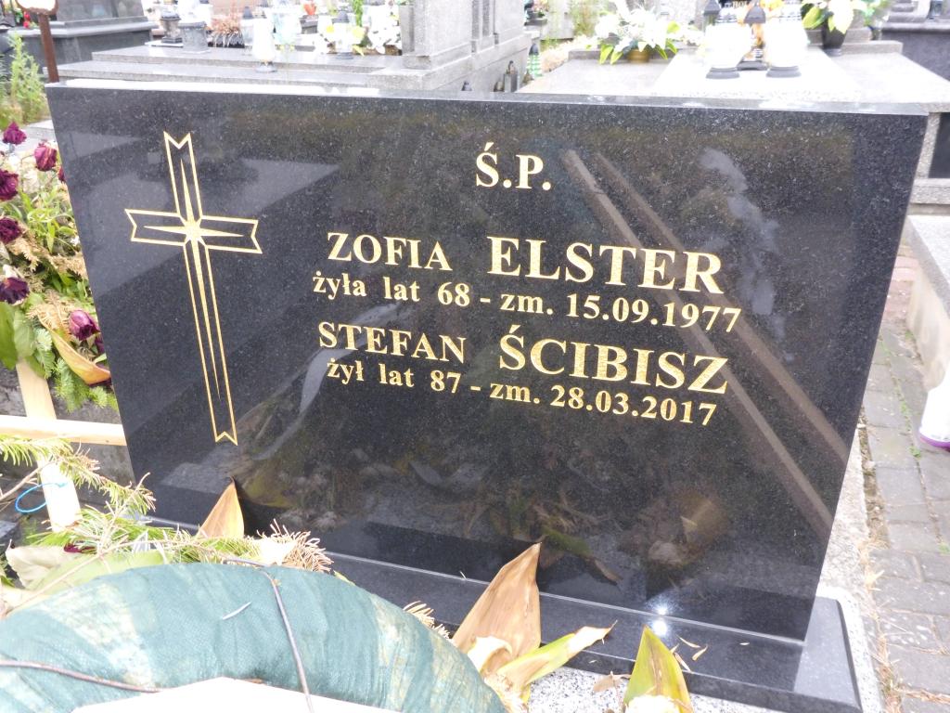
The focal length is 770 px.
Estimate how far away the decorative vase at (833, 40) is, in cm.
520.0
